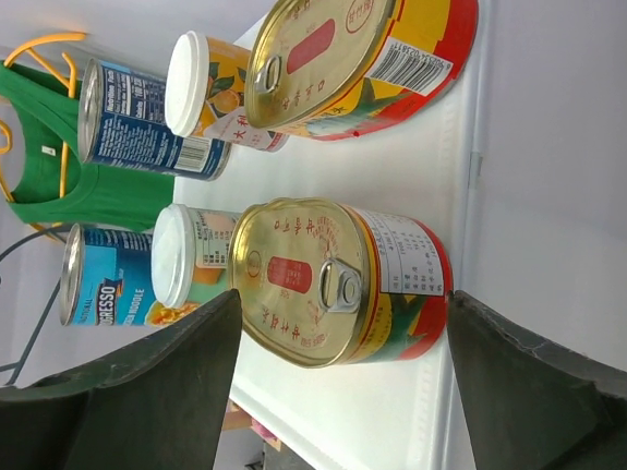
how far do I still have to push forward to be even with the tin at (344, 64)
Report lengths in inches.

approx. 3.3 in

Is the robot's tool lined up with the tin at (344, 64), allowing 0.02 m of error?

no

